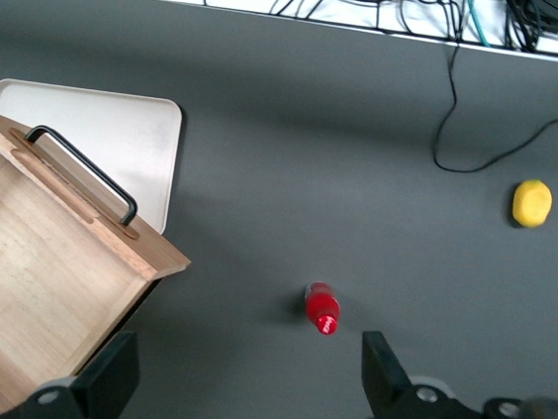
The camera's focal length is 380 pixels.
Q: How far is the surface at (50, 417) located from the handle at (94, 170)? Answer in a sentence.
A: It's about 16.1 inches.
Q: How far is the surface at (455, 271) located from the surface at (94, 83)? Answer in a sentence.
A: It's about 30.0 inches.
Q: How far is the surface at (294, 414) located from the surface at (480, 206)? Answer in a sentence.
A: It's about 20.2 inches.
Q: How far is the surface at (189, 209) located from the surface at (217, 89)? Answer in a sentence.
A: It's about 9.1 inches.
